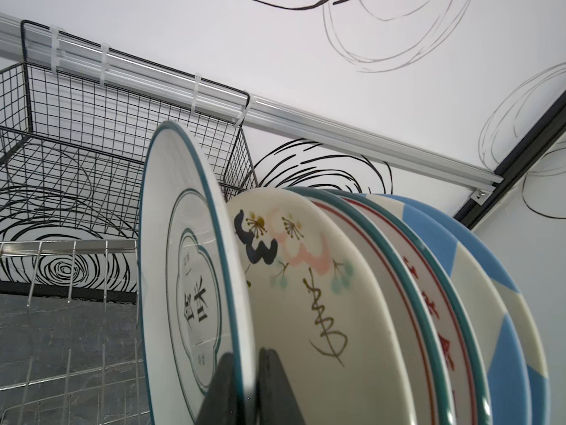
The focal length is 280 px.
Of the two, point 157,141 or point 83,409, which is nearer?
point 157,141

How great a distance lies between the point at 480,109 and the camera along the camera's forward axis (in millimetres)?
509

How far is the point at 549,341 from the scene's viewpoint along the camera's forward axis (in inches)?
20.48

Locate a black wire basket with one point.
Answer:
(7, 147)

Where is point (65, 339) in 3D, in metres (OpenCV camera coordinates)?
(-0.370, 0.202, 0.433)

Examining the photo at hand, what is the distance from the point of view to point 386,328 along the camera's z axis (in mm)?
108

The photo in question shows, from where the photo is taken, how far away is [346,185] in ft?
1.787

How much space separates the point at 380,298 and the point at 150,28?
375 mm

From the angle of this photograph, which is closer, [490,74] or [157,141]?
[157,141]

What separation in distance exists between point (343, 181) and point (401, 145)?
10.9 centimetres

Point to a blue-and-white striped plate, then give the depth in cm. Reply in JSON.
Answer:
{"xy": [505, 346], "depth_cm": 15.1}

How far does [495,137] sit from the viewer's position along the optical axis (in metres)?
0.556

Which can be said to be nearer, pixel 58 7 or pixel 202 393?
pixel 202 393

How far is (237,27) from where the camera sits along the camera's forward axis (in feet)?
1.129

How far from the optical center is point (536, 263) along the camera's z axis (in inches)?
21.59

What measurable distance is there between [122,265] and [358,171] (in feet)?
1.615

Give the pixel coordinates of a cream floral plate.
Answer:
[310,286]

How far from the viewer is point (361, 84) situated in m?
0.431

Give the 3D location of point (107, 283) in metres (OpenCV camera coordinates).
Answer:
(-0.368, 0.138, 0.542)

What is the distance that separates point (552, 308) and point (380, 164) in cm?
34.8
